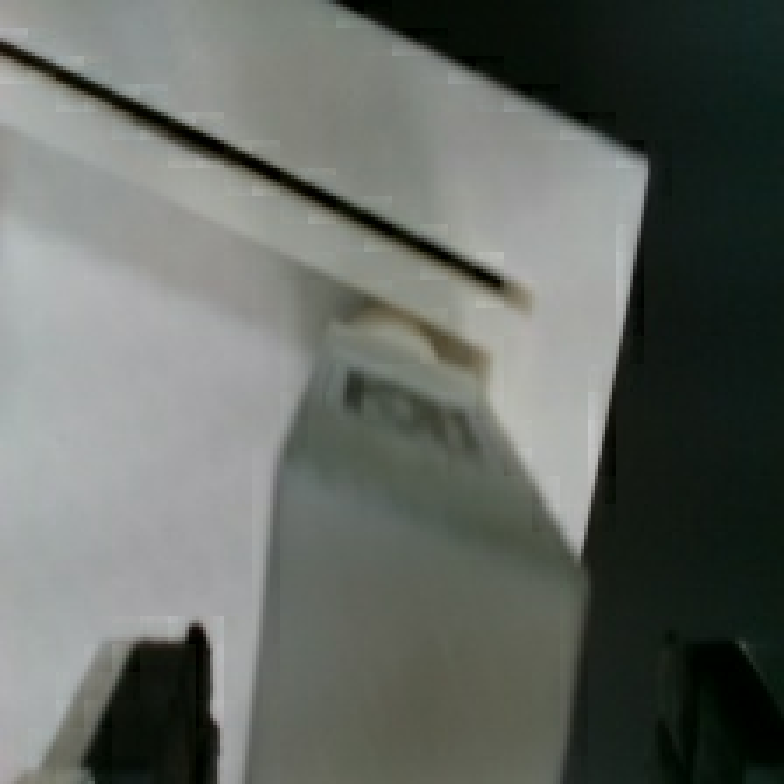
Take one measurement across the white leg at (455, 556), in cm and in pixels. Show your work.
Actual span ≈ 3.5 cm
Edge pixels: (270, 538), (583, 569)
Span in pixels = √((583 − 270)² + (569 − 538)²) = 315 px
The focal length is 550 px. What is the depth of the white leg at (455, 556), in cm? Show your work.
Depth = focal length × actual span ÷ span in pixels = 550 × 3.5 ÷ 315 = 6.1 cm
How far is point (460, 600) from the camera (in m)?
0.06
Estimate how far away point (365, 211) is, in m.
0.12
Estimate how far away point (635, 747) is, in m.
0.16
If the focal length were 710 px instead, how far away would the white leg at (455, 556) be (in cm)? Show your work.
Depth = focal length × actual span ÷ span in pixels = 710 × 3.5 ÷ 315 = 7.9 cm
